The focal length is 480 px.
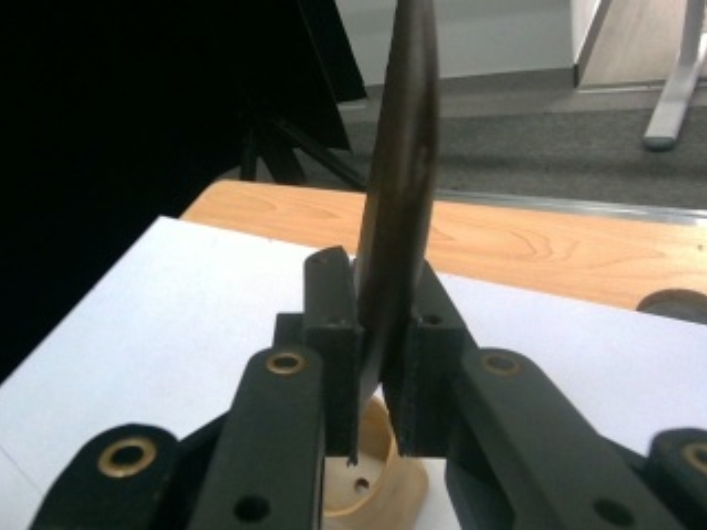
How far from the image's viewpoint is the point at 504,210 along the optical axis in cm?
44.3

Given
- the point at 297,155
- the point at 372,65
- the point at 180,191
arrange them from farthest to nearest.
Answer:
1. the point at 372,65
2. the point at 297,155
3. the point at 180,191

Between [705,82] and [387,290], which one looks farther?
[705,82]

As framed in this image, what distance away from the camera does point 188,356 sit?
42.4 cm

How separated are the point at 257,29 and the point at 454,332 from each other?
4.654 ft

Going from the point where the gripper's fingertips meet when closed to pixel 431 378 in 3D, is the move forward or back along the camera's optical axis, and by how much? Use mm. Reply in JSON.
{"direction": "back", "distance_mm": 36}

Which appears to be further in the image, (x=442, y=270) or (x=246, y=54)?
(x=246, y=54)

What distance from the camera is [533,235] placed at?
414 millimetres

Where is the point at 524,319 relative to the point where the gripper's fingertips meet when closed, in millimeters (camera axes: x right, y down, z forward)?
(117, 31, 226)

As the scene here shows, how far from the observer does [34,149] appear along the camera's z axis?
964 mm

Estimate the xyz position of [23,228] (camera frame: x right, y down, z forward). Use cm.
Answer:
(-70.6, -7.8, 97.2)

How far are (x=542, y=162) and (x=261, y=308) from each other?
3.957 feet

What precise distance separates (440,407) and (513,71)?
5.995 ft

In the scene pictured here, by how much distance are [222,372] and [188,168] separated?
1050mm

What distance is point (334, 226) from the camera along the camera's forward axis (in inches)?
20.13

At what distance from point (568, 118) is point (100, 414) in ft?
4.98

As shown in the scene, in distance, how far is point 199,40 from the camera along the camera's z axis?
128.4 centimetres

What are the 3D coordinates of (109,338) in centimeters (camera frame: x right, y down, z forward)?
(-25.2, 7.6, 47.7)

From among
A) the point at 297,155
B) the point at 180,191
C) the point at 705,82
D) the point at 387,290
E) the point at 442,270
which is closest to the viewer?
the point at 387,290

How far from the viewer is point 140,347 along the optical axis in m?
0.45

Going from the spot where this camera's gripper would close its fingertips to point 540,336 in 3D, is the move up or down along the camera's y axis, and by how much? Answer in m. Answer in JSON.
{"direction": "down", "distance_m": 0.041}

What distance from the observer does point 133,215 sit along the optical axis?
3.900 ft

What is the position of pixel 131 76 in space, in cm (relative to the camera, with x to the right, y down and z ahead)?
(-54.1, -46.1, 112.7)

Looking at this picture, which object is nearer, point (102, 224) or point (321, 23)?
point (102, 224)

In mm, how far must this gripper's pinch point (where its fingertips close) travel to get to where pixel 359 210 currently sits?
407

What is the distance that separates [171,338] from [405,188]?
0.42m

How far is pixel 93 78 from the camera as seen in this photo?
105.1 cm
